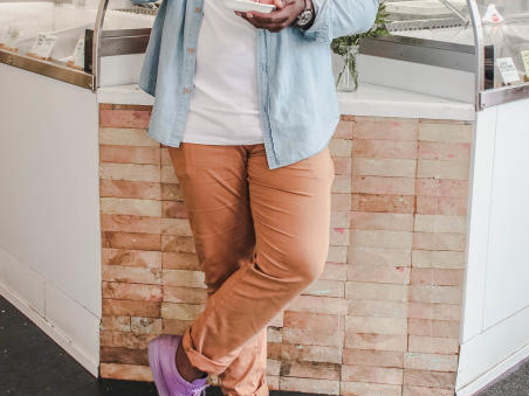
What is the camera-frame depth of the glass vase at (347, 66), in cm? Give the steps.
Opposite edges: (347, 47), (347, 92)
Physical size across the line of sight ≈ 15.7 cm
Size in the image = 92 − 47 = 45 px
Focal length ≈ 740 px
Depth = focal length × physical size ÷ size in the image = 740 × 15.7 ÷ 45 = 258.2 cm
